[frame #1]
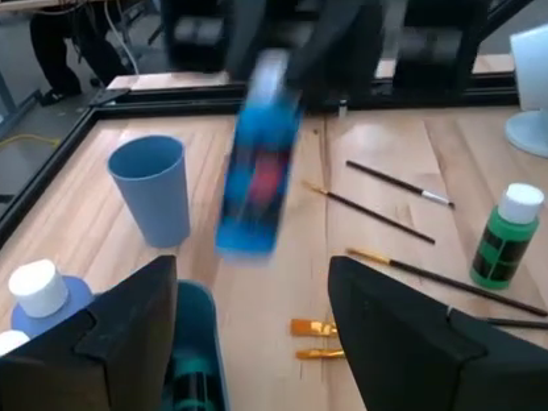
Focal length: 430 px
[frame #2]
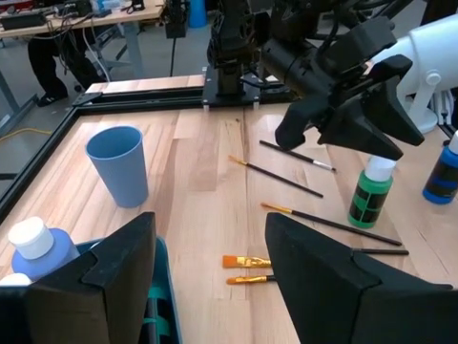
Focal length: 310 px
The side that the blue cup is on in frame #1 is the left.
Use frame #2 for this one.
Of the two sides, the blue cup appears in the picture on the left.
